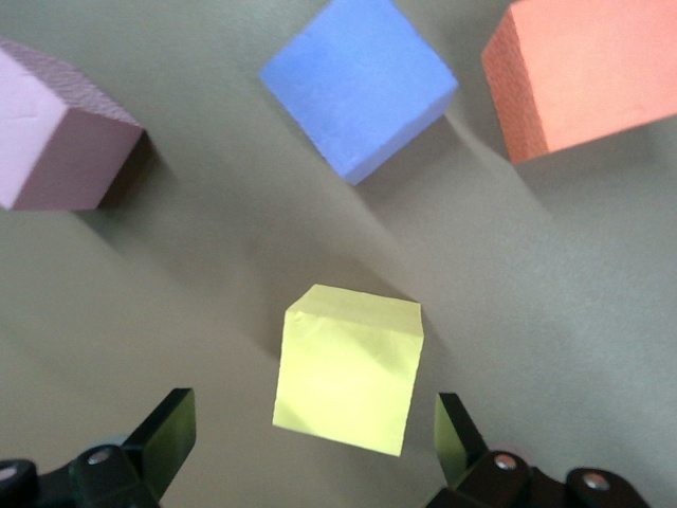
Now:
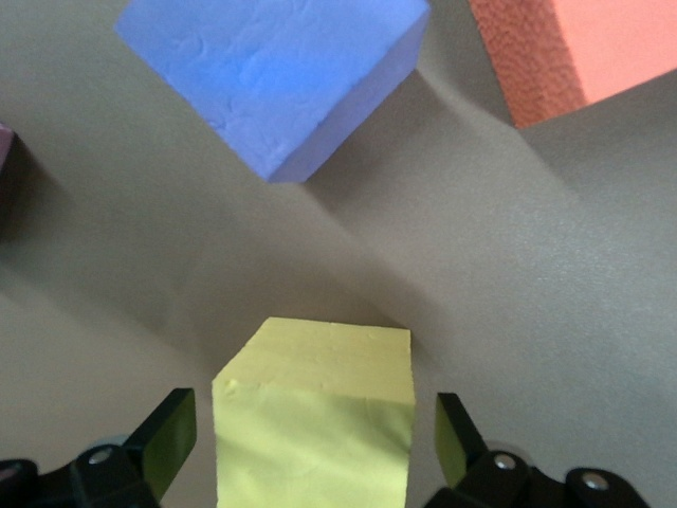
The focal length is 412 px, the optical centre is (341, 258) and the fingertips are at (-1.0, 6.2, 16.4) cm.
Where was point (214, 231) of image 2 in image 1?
[282, 215]
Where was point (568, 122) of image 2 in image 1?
[548, 162]
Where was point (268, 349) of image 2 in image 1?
[319, 300]
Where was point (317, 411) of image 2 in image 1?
[356, 337]
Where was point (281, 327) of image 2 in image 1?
[326, 290]
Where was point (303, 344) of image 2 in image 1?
[343, 301]
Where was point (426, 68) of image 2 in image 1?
[451, 115]
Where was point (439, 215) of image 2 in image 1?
[450, 220]
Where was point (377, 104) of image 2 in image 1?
[415, 135]
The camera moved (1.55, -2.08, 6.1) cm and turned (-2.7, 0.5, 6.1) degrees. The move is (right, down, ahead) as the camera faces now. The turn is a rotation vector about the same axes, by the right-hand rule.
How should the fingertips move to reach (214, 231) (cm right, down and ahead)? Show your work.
In image 1: (282, 215)
Lens distortion: small
Corrected for the turn = (282, 215) rotated by (2.7, -0.5, -6.1) degrees = (273, 202)
Parallax in x = 273 − 214 = 59 px
Pixels from centre = 273 − 341 = -68 px
Depth = (focal length × move right − pixels from centre × move ahead) ÷ parallax = (412 × 1.55 − (-68) × 6.1) ÷ 59 = (638.6 − (-414.8)) ÷ 59 = 1053.4 ÷ 59 = 17.9 cm
Right of the camera = (x − centre x) × depth ÷ focal length = (214 − 341) × 17.9 ÷ 412 = -5.5 cm
Down from the camera = (y − centre y) × depth ÷ focal length = (231 − 258) × 17.9 ÷ 412 = -1.2 cm
Offset = (right, down, depth) − fingertips = (-5.5, -1.2, 17.9) − (-1.0, 6.2, 16.4) = (-4.5, -7.4, 1.5) cm
If I closed now, would that point be between the fingertips? no
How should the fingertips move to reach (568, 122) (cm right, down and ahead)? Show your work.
In image 1: (548, 162)
Lens distortion: small
Corrected for the turn = (548, 162) rotated by (2.7, -0.5, -6.1) degrees = (534, 120)
Parallax in x = 534 − 568 = -34 px
Pixels from centre = 534 − 341 = 193 px
Depth = (focal length × move right − pixels from centre × move ahead) ÷ parallax = (412 × 1.55 − 193 × 6.1) ÷ (-34) = (638.6 − 1177.3) ÷ (-34) = -538.7 ÷ (-34) = 15.8 cm
Right of the camera = (x − centre x) × depth ÷ focal length = (568 − 341) × 15.8 ÷ 412 = 8.7 cm
Down from the camera = (y − centre y) × depth ÷ focal length = (122 − 258) × 15.8 ÷ 412 = -5.2 cm
Offset = (right, down, depth) − fingertips = (8.7, -5.2, 15.8) − (-1.0, 6.2, 16.4) = (9.7, -11.4, -0.6) cm
If I closed now, would that point be between the fingertips? no
